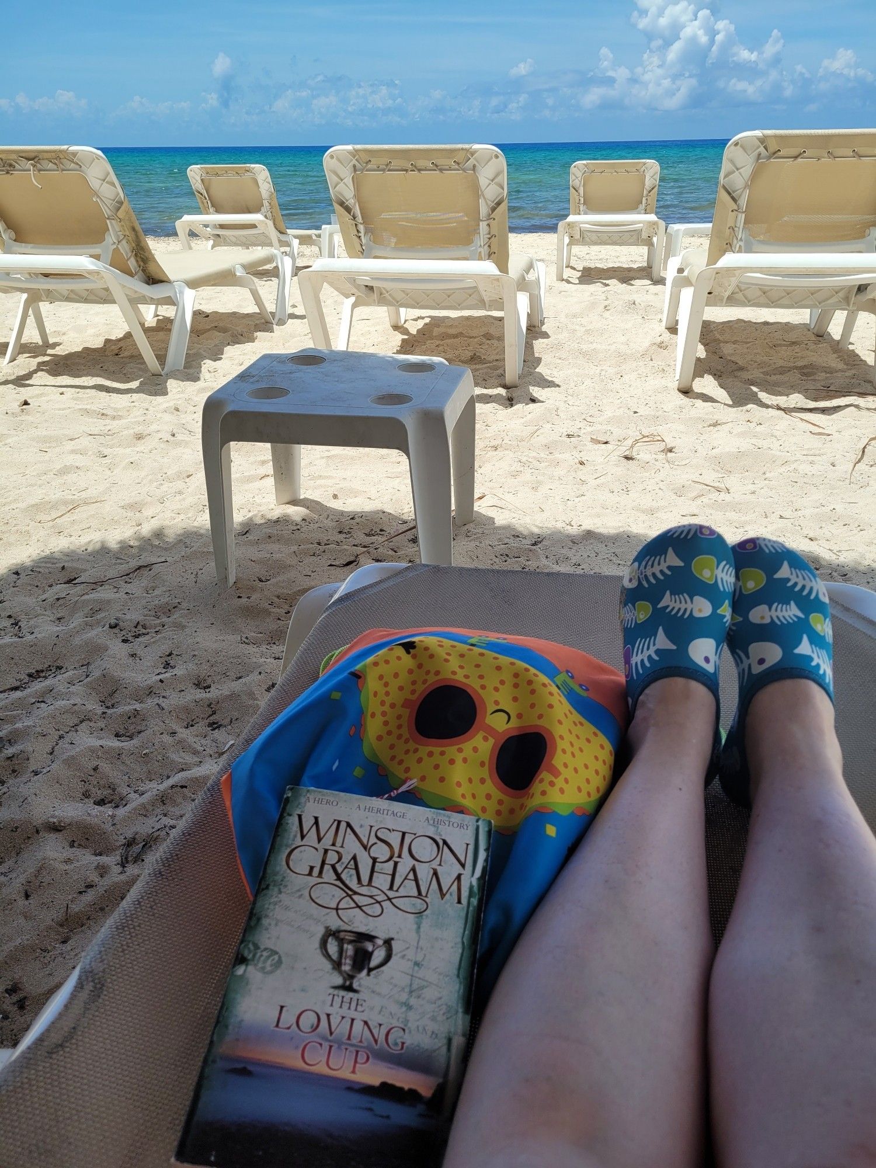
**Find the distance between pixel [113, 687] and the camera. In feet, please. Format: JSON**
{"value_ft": 4.9}

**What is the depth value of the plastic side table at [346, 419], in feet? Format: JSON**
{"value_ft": 5.1}

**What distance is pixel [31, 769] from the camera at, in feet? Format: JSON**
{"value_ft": 4.4}

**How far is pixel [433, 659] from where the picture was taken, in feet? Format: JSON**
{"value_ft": 3.1}

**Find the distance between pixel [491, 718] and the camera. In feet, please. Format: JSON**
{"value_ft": 3.0}

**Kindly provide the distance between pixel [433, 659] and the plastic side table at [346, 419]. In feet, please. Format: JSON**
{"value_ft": 2.3}

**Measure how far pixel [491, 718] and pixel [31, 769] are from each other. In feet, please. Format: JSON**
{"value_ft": 2.4}

